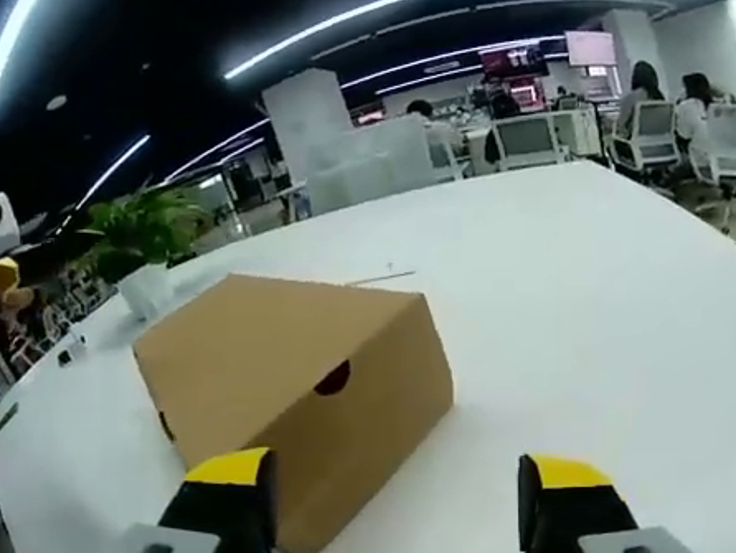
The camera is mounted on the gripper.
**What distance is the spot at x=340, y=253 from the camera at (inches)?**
25.8 in.

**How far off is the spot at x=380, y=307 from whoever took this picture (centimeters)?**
19.4 cm.

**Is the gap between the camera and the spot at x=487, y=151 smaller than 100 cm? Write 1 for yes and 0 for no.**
0

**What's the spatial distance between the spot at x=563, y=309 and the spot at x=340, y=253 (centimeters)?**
44.5 cm.

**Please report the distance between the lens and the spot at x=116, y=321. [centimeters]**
90.5 cm.

